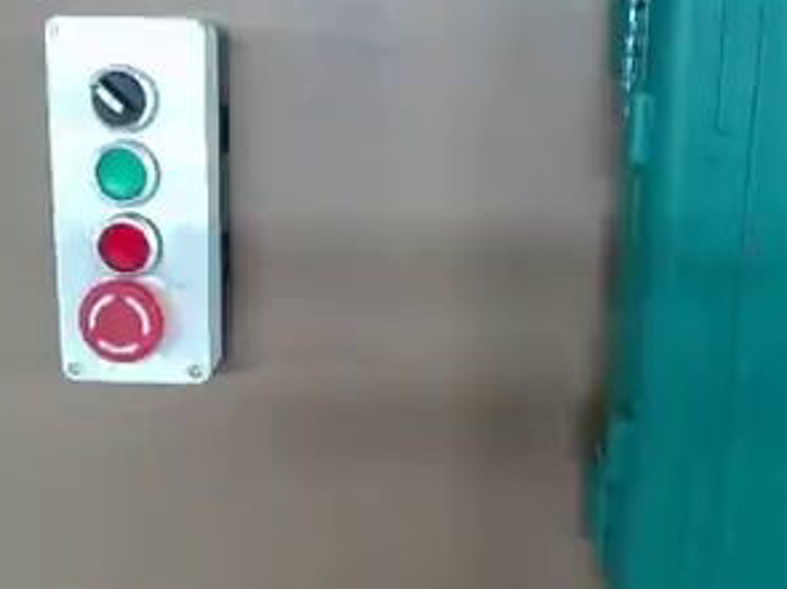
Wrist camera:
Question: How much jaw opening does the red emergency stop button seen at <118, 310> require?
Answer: roughly 3.8 centimeters

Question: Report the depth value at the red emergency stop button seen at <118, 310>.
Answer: The red emergency stop button seen at <118, 310> sits about 47.0 centimeters away.

